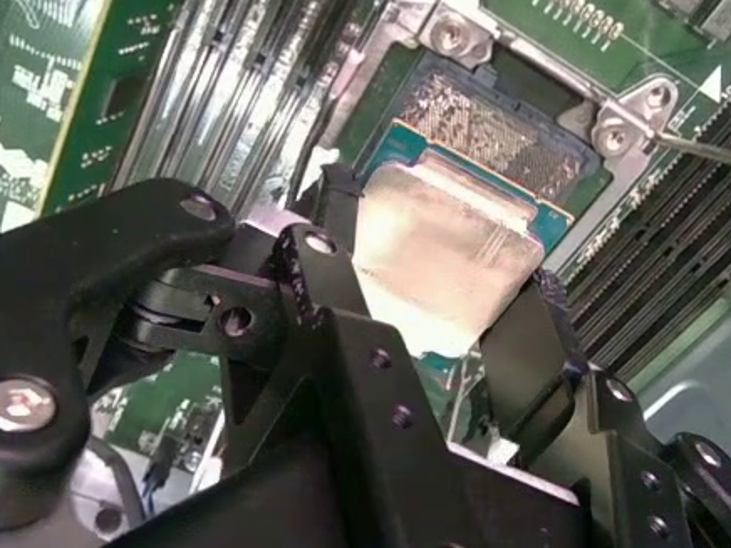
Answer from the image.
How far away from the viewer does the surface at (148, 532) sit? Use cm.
It's roughly 6.0 cm from the lens.
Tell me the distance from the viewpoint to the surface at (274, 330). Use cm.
10.6 cm, roughly.
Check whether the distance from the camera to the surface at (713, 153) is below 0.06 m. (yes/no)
no
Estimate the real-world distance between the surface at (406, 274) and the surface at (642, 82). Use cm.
That's roughly 7.3 cm.
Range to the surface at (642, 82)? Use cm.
It's roughly 15.4 cm from the lens.
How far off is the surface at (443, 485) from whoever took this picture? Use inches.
2.8 in, roughly.
